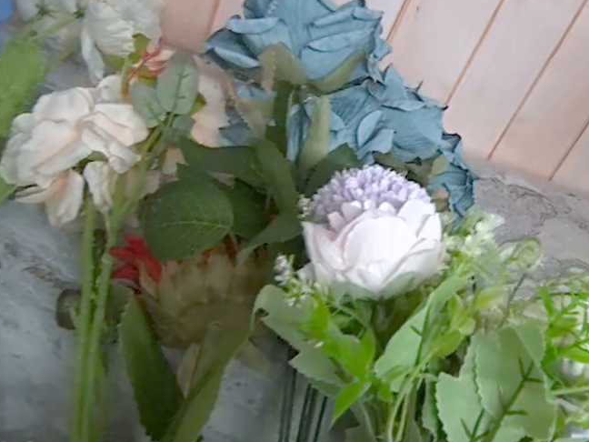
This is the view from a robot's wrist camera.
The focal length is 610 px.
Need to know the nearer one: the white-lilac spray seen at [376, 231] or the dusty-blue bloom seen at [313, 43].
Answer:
the white-lilac spray
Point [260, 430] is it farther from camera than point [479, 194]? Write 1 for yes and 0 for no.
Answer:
0
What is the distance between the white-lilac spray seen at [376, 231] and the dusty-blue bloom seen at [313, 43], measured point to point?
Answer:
0.117 metres
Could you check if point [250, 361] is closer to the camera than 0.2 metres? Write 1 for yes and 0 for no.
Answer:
0
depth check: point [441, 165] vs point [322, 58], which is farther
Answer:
point [441, 165]
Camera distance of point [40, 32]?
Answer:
0.420 metres
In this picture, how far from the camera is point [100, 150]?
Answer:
0.336 metres
